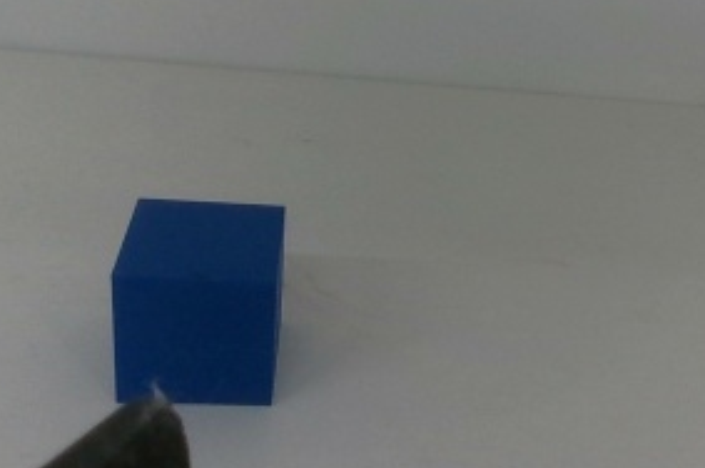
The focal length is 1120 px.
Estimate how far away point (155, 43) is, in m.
0.641
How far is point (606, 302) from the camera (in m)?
0.472
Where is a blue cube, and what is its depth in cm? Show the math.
Location: (200, 304)
Endpoints: (191, 403), (201, 201)
Size in the image = √((201 − 191)² + (403 − 201)²) = 202 px
Real size ≈ 7.1 cm
Distance from the camera = focal length × real size ÷ size in the image = 1120 × 7.1 ÷ 202 = 39.4 cm
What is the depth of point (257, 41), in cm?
64.3
